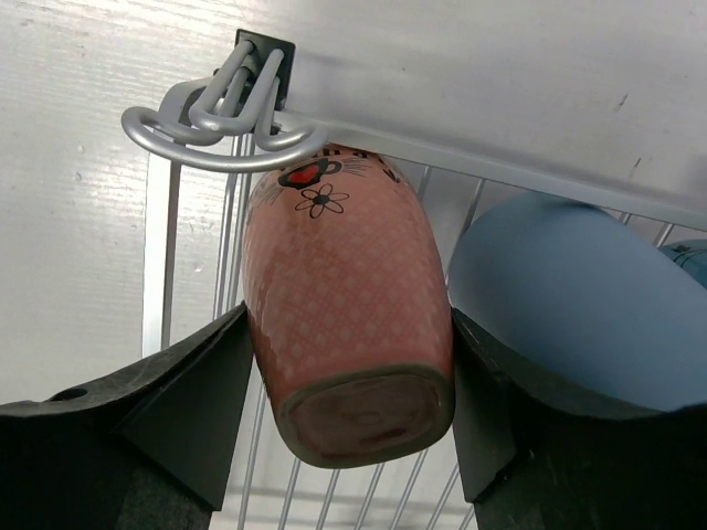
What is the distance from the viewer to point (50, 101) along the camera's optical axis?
7.69 inches

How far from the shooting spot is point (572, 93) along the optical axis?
0.694ft

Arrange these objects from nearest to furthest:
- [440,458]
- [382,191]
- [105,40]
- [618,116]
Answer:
1. [382,191]
2. [105,40]
3. [618,116]
4. [440,458]

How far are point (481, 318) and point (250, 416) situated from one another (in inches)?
7.40

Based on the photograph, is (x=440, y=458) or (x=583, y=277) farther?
(x=440, y=458)

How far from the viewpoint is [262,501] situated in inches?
12.76

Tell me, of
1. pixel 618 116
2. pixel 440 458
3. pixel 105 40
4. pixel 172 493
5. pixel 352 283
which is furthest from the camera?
pixel 440 458

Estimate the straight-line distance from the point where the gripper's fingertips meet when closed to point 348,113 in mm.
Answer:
108

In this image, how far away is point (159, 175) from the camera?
0.12 meters

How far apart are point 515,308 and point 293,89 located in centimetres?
13.9

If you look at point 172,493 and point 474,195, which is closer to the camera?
point 172,493

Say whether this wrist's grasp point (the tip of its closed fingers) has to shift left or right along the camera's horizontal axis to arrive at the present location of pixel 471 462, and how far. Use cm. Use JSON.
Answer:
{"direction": "right", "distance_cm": 3.2}

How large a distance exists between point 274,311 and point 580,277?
0.302ft

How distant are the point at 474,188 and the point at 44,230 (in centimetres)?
22.4

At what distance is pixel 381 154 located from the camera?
0.15m

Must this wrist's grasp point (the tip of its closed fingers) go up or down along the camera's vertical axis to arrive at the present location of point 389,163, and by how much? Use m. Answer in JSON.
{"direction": "up", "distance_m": 0.052}

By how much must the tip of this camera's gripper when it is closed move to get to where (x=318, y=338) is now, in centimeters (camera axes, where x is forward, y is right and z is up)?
(-5.0, -0.5, 0.1)

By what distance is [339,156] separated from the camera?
0.14 meters

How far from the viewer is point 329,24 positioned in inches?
7.51

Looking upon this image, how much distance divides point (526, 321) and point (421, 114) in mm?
119

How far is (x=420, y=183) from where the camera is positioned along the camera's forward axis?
8.75 inches

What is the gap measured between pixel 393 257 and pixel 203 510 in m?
0.07

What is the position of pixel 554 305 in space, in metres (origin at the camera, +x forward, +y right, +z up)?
(0.131, 0.058, -0.013)

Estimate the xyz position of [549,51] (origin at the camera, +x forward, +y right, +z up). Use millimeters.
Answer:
(202, 88, 99)

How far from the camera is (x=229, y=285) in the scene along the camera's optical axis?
243 mm

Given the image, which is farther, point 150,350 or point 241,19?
point 241,19

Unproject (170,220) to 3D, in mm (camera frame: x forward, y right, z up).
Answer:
(128, -56, 12)
